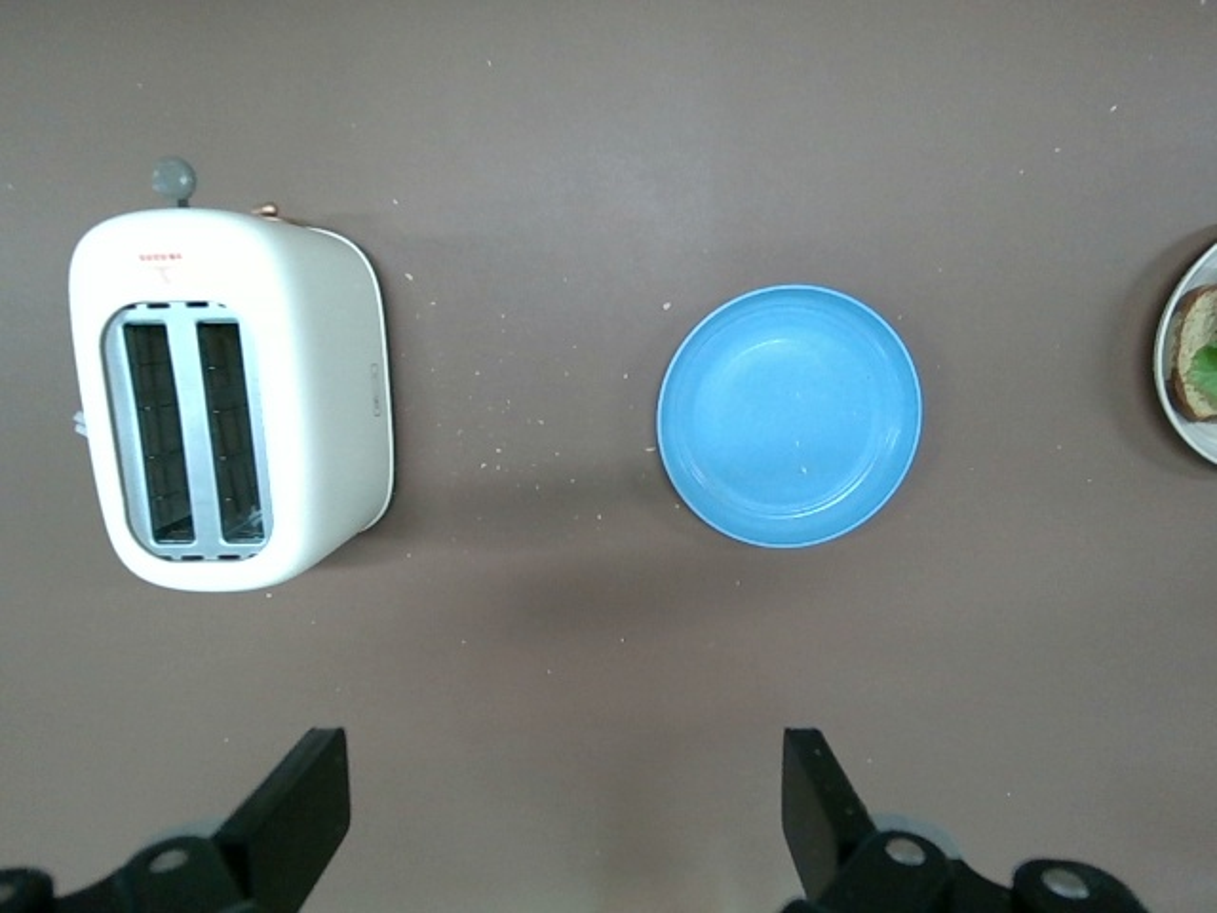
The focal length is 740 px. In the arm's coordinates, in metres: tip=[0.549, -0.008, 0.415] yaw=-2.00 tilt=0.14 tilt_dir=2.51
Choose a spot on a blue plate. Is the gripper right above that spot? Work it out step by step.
Blue plate: pixel (792, 390)
Spot straight below the gripper: (616, 424)
Gap right in the image ≈ 0.136 m
Gap up in the image ≈ 0.024 m
Image right, in the arm's axes = (cos(yaw), sin(yaw)) = (cos(-2.00), sin(-2.00)) = (-0.416, -0.909)
Image up, in the arm's axes = (-sin(yaw), cos(yaw)) = (0.909, -0.416)
Move = gap right × image right + gap up × image up = 0.136 × (-0.416, -0.909) + 0.024 × (0.909, -0.416) = (-0.035, -0.134) m
Goal = tip + move = (0.549, -0.008) + (-0.035, -0.134) = (0.514, -0.142) m
Length of the move = √((-0.035)² + (-0.134)²) = 0.138 m
Lined up (within 0.02 m)? 0.138 ≥ 0.02, so no
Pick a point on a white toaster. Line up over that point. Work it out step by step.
White toaster: pixel (231, 328)
Spot straight below the gripper: (616, 424)
Gap right in the image ≈ -0.228 m
Gap up in the image ≈ 0.084 m
Image right, in the arm's axes = (cos(yaw), sin(yaw)) = (cos(-2.00), sin(-2.00)) = (-0.416, -0.909)
Image up, in the arm's axes = (-sin(yaw), cos(yaw)) = (0.909, -0.416)
Move = gap right × image right + gap up × image up = -0.228 × (-0.416, -0.909) + 0.084 × (0.909, -0.416) = (0.171, 0.172) m
Goal = tip + move = (0.549, -0.008) + (0.171, 0.172) = (0.720, 0.164) m
Length of the move = √(0.171² + 0.172²) = 0.243 m
Lined up before moving (within 0.02 m)? 0.243 ≥ 0.02, so no
